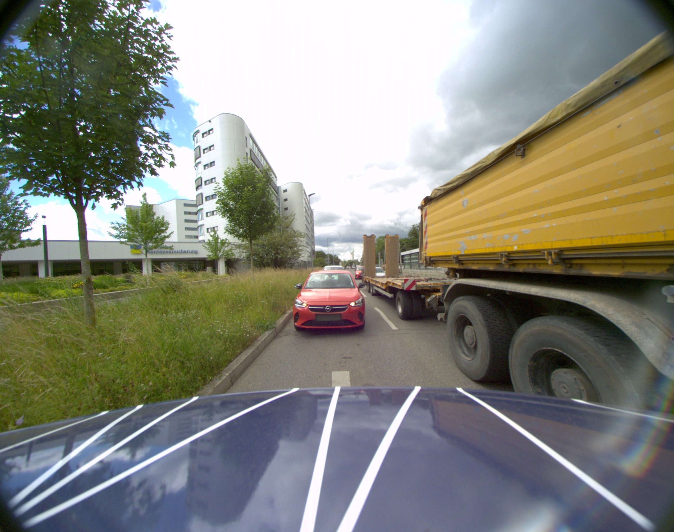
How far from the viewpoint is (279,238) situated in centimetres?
2069

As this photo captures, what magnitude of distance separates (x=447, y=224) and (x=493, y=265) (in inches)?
41.2

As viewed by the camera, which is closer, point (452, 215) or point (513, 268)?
point (513, 268)

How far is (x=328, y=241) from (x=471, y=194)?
5501 centimetres

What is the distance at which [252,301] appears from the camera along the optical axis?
7.67 meters

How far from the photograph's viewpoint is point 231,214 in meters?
11.9

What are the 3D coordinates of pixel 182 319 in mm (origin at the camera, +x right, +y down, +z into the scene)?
(-3882, 1278, 5902)

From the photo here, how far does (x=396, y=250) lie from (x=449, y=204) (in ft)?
40.6

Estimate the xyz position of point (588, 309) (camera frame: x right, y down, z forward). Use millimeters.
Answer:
(1981, 326, 1875)

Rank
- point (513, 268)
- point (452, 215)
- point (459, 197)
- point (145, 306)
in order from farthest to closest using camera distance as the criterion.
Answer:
point (145, 306), point (452, 215), point (459, 197), point (513, 268)

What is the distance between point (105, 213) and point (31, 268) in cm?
5065

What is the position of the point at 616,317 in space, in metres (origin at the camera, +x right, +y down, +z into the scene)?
(1.88, 0.33, 1.60)

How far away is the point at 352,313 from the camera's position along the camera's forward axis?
210 inches

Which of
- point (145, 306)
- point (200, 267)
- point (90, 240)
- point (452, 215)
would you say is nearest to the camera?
point (452, 215)

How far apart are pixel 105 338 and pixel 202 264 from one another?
1767 inches

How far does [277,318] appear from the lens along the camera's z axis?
21.9 ft

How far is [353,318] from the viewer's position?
5.09 meters

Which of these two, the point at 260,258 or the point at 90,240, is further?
the point at 90,240

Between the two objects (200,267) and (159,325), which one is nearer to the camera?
(159,325)

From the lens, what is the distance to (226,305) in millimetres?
6582

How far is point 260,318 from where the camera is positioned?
6.10 m

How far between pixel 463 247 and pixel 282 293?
674 centimetres

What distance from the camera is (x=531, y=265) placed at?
1.88 meters
